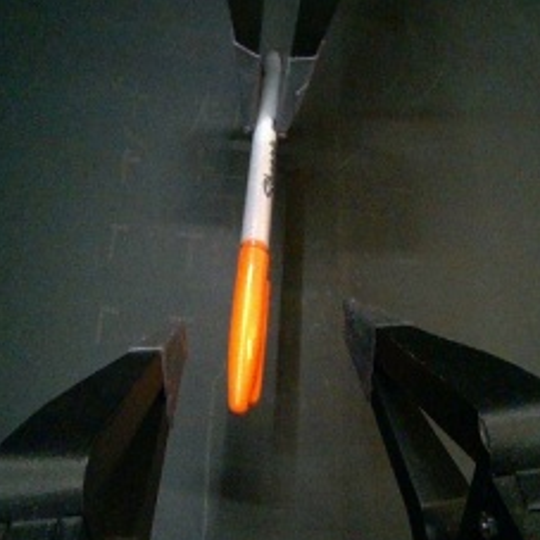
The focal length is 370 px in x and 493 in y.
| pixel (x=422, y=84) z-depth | 26.8cm |
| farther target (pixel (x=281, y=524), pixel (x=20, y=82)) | pixel (x=20, y=82) |
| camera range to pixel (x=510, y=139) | 25.8cm |
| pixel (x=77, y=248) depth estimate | 23.1cm |
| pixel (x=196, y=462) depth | 20.2cm |
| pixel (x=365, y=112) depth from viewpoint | 26.1cm |
